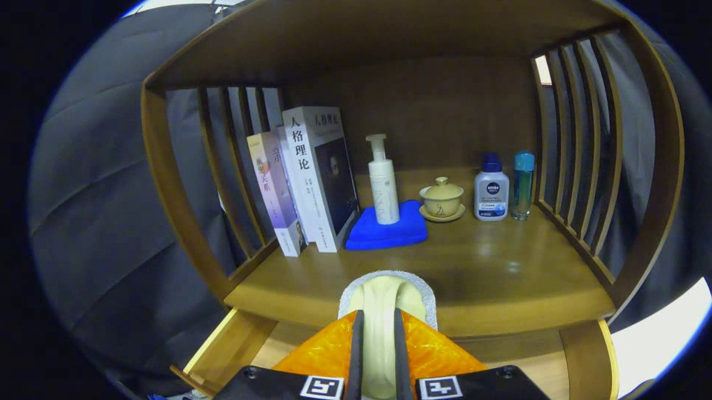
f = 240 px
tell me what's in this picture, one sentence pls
A gripper holding a pale object is in front of a wooden shelf with slatted sides, on which there are books, toiletry bottles, a folded blue cloth and a lidded cup.

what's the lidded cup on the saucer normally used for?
brewing and drinking tea

Quick one: depth of pixel (340, 185)? Use a full sentence.
In this image, the depth of pixel (340, 185) is roughly 43.7 cm.

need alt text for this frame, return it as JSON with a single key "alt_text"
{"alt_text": "Fisheye view of a wooden shelf holding books, a pump bottle on a blue cloth, a lidded cup on a saucer and two small bottles, with a gripper in the foreground"}

Estimate, in the real 3D scene, the distance from pixel (341, 190) to the open drawer at (230, 347). Use a full sentence.
The open drawer at (230, 347) lies at a distance from pixel (341, 190) of about 36.4 cm.

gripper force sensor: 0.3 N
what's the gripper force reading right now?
The gripper force sensor reads 0.3 N.

Depth reading at the open drawer at (230, 347)? Use a full sentence.
The estimated depth of the open drawer at (230, 347) from the camera is 25.7 cm.

